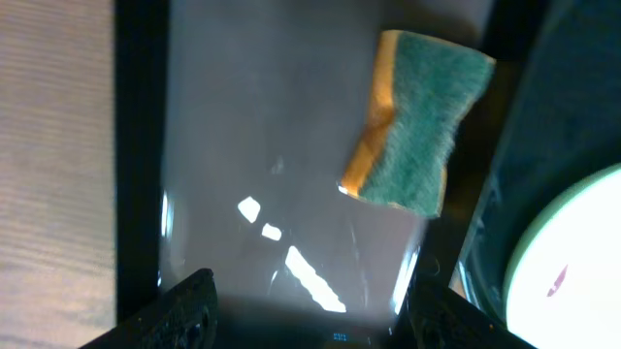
What is the lateral distance, with direction, from the gripper tips to the sponge near [432, 73]? Tell me briefly. -> Probably 5.9 cm right.
If I want the jaws centered on the sponge near [432, 73] vertically in the wrist view, how far up or down do I go? Tell me briefly. -> Looks like 5.0 cm up.
Measured only along the gripper's pointing direction, how far away from the fingertips is the sponge near [432, 73]? Tell me briefly. -> 9.0 cm.
